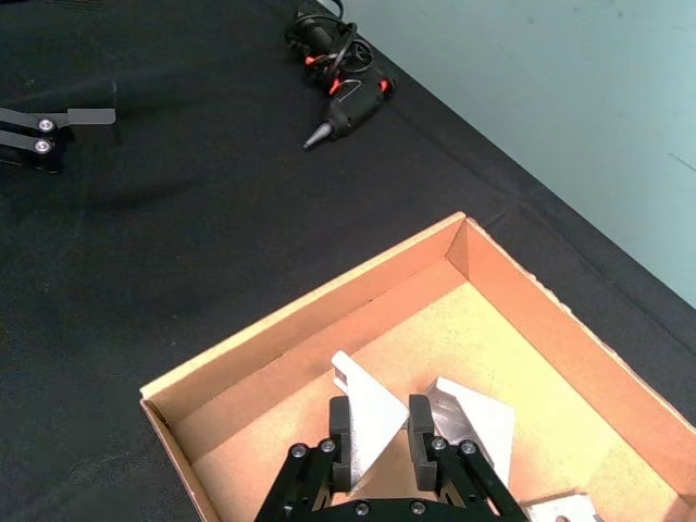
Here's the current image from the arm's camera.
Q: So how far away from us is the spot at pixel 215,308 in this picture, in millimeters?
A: about 244 mm
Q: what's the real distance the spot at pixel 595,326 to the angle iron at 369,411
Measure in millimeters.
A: about 200 mm
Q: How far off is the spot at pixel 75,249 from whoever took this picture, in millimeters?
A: about 250 mm
